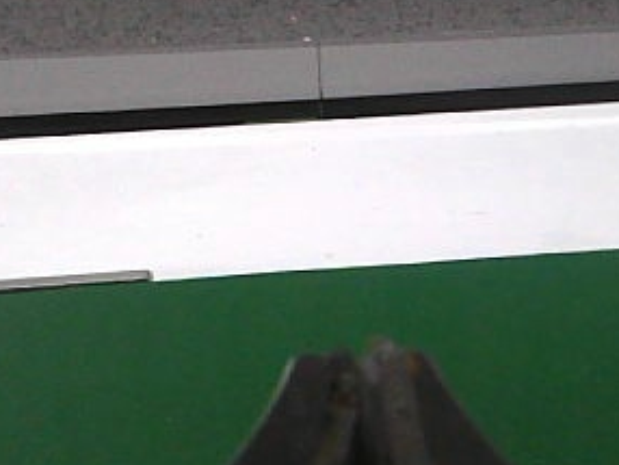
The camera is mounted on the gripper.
Query: Say the depth of the spot at (356,18).
Result: 57.8 cm.
Query: Say the depth of the spot at (48,109).
Result: 62.1 cm.
Query: For this image, determine the depth of the spot at (388,431).
Result: 9.3 cm.
Query: At what distance from the camera does the spot at (366,122) appear?
Result: 62.0 cm.
Query: Estimate the camera's range to the spot at (120,431).
Result: 38.3 cm.
Query: Say the depth of the spot at (94,418).
Result: 38.8 cm.
Query: depth of the spot at (176,310)
Result: 42.3 cm.
